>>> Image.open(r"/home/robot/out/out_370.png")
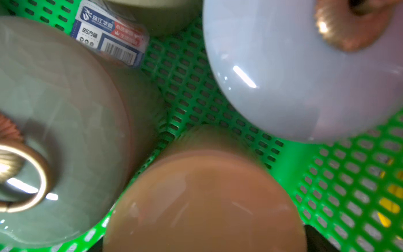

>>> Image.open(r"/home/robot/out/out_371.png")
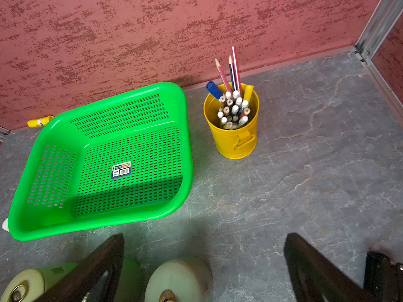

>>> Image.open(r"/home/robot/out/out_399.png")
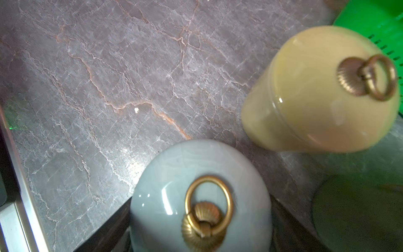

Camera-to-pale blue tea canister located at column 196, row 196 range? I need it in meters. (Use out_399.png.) 0.065 m
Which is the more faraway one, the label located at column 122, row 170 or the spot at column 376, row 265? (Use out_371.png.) The label located at column 122, row 170
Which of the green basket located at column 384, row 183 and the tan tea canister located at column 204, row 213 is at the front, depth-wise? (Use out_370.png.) The tan tea canister
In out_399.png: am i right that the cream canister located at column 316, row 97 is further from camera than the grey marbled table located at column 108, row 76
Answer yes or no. No
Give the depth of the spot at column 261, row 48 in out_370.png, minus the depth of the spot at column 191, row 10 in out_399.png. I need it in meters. -0.146 m
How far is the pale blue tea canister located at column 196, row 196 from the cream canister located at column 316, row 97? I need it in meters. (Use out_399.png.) 0.084 m
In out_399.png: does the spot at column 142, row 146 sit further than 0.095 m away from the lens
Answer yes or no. Yes
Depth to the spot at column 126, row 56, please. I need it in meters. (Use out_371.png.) 0.422 m
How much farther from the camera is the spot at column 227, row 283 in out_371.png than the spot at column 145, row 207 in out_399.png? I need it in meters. 0.216 m
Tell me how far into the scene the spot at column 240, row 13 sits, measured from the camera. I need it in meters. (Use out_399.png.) 0.202 m
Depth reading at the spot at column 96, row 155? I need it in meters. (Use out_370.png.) 0.068 m
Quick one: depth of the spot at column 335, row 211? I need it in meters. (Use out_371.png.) 0.288 m
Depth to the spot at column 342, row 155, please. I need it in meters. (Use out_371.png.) 0.318 m
